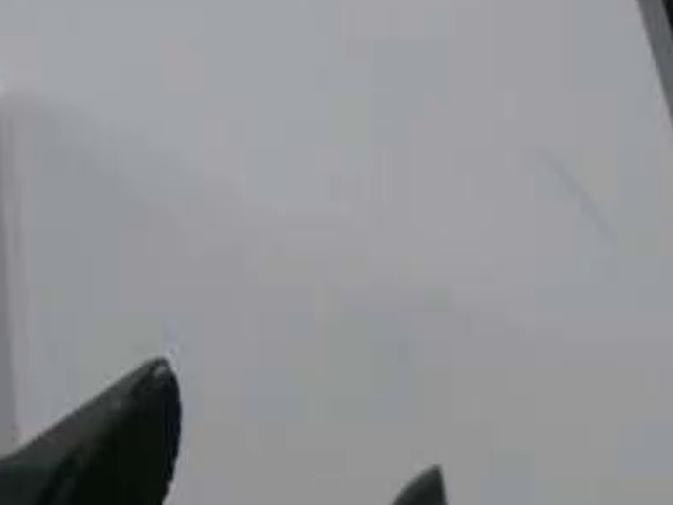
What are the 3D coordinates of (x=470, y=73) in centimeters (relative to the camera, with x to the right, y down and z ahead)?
(16.9, -16.4, 102.0)

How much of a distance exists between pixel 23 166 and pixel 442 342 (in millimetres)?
630

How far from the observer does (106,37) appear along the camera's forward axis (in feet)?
3.990

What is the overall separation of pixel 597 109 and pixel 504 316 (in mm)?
216

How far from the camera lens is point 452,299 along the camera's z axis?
96.8cm

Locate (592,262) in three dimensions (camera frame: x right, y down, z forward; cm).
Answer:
(29.5, 1.1, 92.0)

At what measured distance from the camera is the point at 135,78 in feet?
3.890

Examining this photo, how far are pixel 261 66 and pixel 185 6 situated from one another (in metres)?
0.141

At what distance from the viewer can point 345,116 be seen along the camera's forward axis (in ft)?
3.493

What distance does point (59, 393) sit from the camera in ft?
3.655

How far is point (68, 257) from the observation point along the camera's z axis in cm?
116.1

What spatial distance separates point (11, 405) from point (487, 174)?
25.33 inches

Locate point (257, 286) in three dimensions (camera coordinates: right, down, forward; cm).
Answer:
(-9.1, 3.5, 105.6)

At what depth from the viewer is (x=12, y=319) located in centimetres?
116.6

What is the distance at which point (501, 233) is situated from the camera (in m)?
0.965

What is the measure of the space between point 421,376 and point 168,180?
402 mm

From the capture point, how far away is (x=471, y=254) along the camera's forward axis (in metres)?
0.972

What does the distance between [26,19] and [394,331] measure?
0.666 m
